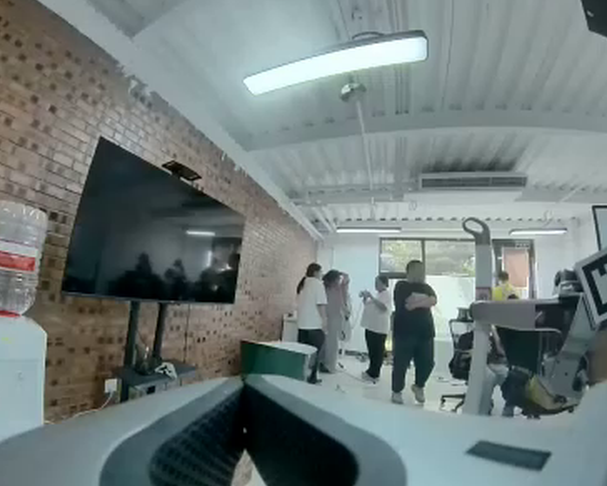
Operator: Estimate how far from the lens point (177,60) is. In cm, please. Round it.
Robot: 177
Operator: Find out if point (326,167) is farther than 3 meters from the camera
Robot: Yes
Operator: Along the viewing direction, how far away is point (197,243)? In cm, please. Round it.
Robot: 154
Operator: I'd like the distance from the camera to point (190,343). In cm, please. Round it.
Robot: 204
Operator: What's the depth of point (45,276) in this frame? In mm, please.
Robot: 896
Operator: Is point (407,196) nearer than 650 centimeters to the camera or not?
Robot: Yes
